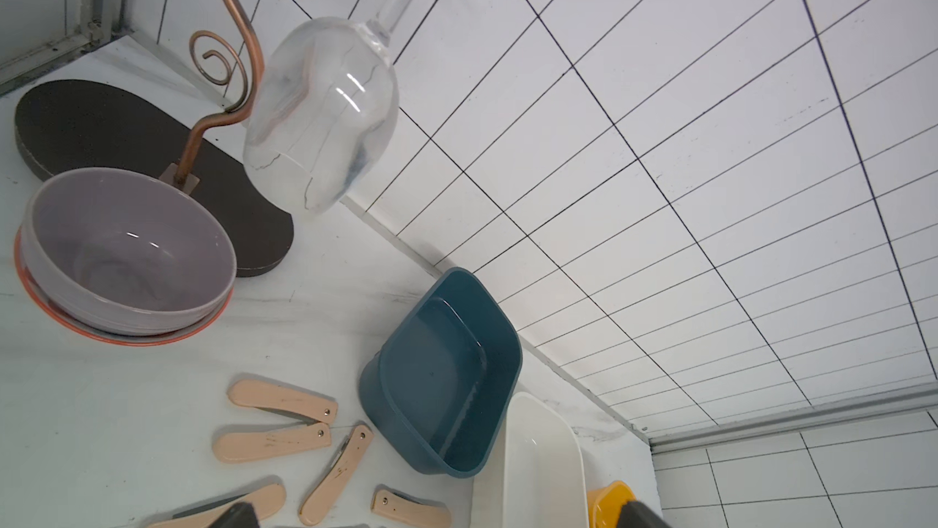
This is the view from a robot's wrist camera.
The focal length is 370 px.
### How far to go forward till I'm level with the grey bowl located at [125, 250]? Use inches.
7.9 in

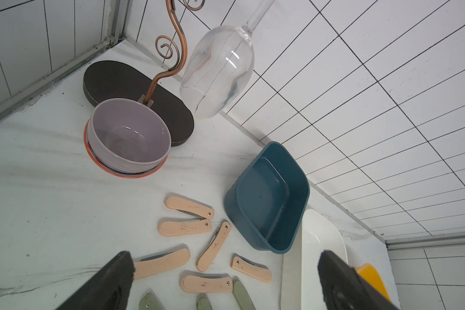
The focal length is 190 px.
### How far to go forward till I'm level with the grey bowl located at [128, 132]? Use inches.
9.3 in

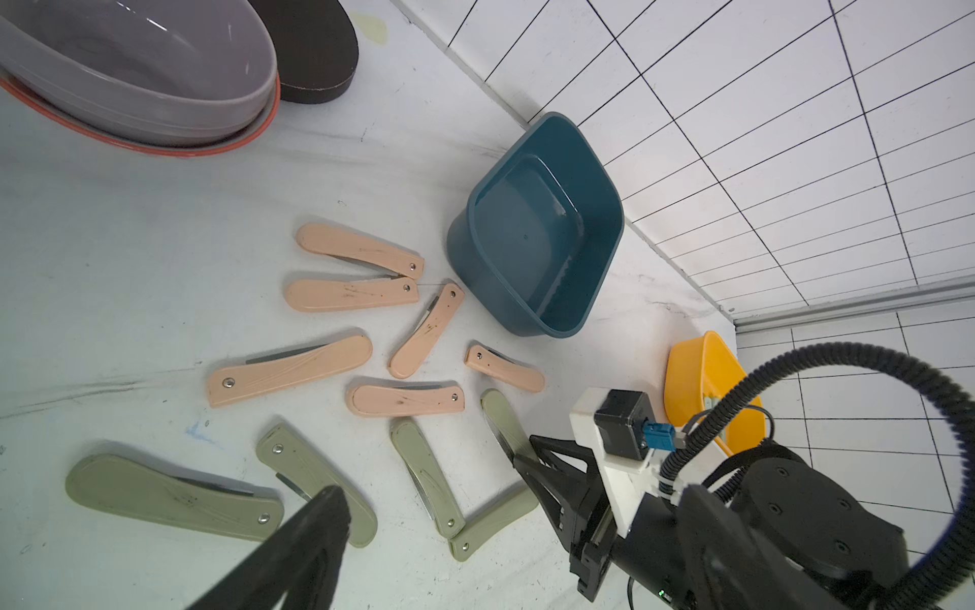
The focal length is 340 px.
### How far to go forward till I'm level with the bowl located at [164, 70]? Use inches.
7.1 in

